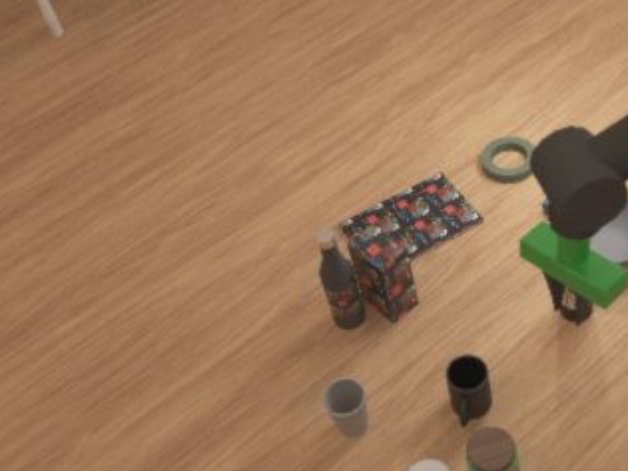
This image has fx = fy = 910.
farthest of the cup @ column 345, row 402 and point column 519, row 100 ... Point column 519, row 100.
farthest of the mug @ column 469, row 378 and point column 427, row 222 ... Point column 427, row 222.
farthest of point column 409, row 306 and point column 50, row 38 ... Point column 50, row 38.
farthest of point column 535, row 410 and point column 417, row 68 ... Point column 417, row 68.
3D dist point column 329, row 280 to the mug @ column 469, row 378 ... 0.29 metres.
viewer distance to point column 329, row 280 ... 1.57 metres.
